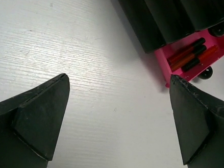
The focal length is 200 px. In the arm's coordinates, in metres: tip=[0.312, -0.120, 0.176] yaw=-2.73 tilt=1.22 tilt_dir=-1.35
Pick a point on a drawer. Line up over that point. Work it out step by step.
Drawer: pixel (163, 65)
Spot straight below the gripper: (71, 96)
Gap right in the image ≈ 0.141 m
Gap up in the image ≈ 0.055 m
Image right, in the arm's axes = (cos(yaw), sin(yaw)) = (cos(-2.73), sin(-2.73)) = (-0.916, -0.400)
Image up, in the arm's axes = (-sin(yaw), cos(yaw)) = (0.400, -0.916)
Move = gap right · image right + gap up · image up = 0.141 · (-0.916, -0.400) + 0.055 · (0.400, -0.916) = (-0.107, -0.107) m
Target = tip + move = (0.312, -0.120) + (-0.107, -0.107) = (0.205, -0.227) m
Length of the move = √((-0.107)² + (-0.107)²) = 0.151 m
Lined up before the move (within 0.02 m)? 0.151 ≥ 0.02, so no
